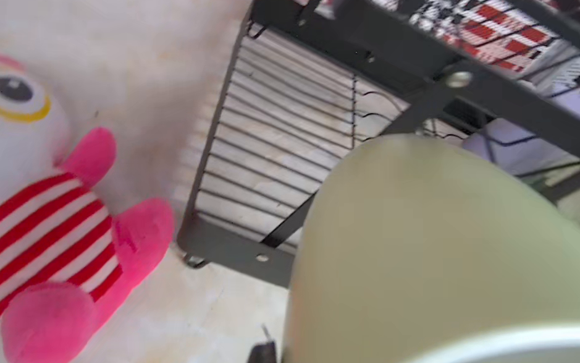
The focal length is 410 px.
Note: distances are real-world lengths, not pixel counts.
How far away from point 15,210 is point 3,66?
92 mm

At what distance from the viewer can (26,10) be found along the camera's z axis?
35.4cm

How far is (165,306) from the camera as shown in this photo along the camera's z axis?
0.310 metres

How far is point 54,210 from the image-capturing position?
235 mm

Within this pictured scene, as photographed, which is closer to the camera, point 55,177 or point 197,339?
point 55,177

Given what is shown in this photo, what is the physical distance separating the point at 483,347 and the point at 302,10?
445mm

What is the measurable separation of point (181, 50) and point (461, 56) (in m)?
0.325

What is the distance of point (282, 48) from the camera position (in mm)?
485

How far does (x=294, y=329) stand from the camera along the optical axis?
92 millimetres

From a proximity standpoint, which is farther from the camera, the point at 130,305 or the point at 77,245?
the point at 130,305

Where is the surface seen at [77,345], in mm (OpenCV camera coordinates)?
(-105, 74, 216)

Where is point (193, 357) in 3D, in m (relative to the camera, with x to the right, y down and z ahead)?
(-0.067, 0.112, 0.306)

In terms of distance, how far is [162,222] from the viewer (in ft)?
0.881

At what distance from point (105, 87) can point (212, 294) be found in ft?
0.622

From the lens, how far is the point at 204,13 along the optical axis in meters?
0.461

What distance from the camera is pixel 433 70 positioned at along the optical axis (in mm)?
168

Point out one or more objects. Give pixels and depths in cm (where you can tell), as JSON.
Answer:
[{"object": "rack", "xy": [397, 49], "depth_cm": 16.0}, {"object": "green mug", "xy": [462, 277]}]

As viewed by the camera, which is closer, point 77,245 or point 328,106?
point 77,245
